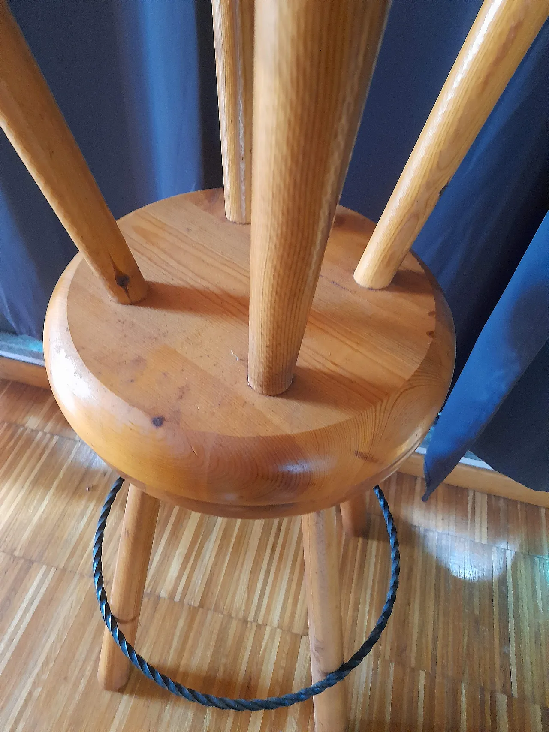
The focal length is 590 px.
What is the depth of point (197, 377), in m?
0.504
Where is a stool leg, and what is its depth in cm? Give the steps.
Position in the image: (128, 584)
Edges: (110, 689), (144, 493)
Size in pixels = sqrt((144 - 110)^2 + (689 - 493)^2) = 199 px
True size ≈ 26.6 cm
Distance from the camera = focal length * true size / size in pixels = 590 * 26.6 / 199 = 78.9 cm
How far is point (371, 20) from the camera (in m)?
0.284
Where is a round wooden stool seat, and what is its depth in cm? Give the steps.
Position in the image: (202, 384)
Edges: (44, 342), (445, 392)
Size in pixels = sqrt((445 - 44)^2 + (392 - 342)^2) = 404 px
True size ≈ 34.9 cm
Distance from the camera = focal length * true size / size in pixels = 590 * 34.9 / 404 = 51.0 cm
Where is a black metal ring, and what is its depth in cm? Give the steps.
Position in the image: (244, 702)
Edges: (105, 623), (382, 629)
Size in pixels = sqrt((382 - 105)^2 + (629 - 623)^2) = 277 px
True size ≈ 34.4 cm
Distance from the camera = focal length * true size / size in pixels = 590 * 34.4 / 277 = 73.3 cm
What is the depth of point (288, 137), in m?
0.312
